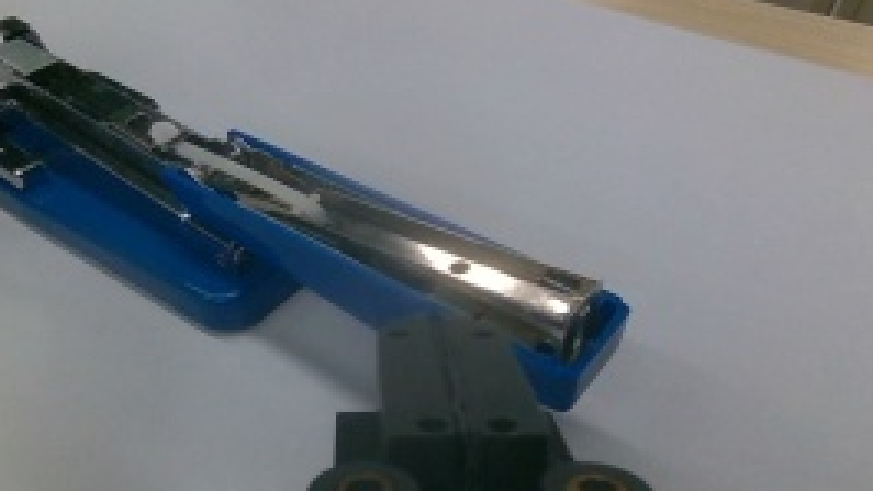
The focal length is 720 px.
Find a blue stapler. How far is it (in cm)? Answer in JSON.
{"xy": [209, 219], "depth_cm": 17.8}
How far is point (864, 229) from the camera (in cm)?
20.3
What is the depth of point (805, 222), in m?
0.206
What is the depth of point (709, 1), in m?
0.364
